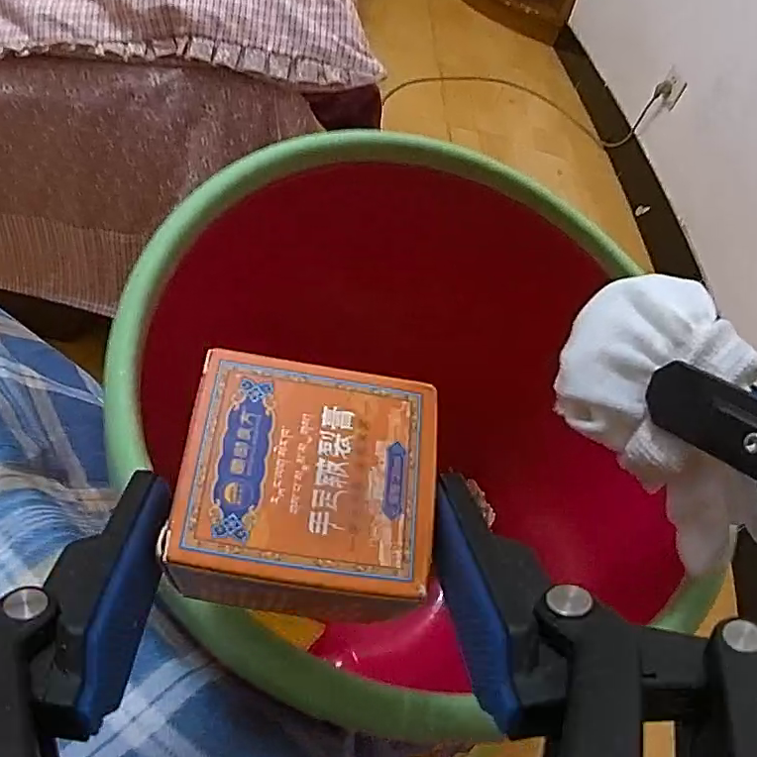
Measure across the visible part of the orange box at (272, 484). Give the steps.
Real span ~ 4.6 cm
Edges: (181, 469), (433, 512)
Span in the image = sqrt((433 - 181)**2 + (512 - 469)**2) = 256 px
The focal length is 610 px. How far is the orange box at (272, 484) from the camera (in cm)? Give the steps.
Depth = focal length * real span / span in the image = 610 * 4.6 / 256 = 11.0 cm
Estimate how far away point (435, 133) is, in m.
1.389
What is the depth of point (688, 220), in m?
1.138
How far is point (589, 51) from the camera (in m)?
1.689
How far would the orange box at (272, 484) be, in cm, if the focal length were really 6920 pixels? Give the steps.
Depth = focal length * real span / span in the image = 6920 * 4.6 / 256 = 124.3 cm
